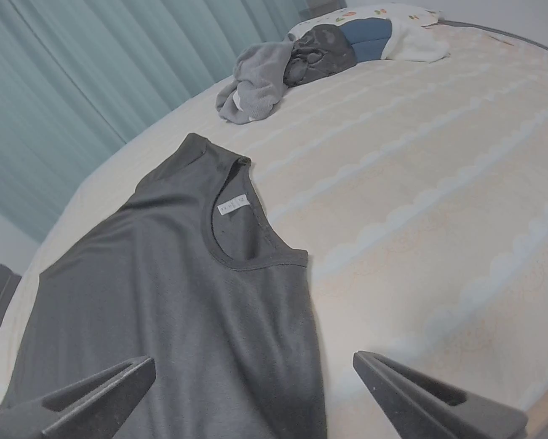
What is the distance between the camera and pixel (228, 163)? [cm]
Approx. 28.8 cm
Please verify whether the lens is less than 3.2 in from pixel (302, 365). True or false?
False
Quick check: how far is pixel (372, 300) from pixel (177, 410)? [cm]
Approx. 15.3 cm
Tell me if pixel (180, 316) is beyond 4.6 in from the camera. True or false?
True
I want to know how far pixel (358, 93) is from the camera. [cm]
Approx. 33.2 cm
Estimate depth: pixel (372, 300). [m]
Approx. 0.127 m
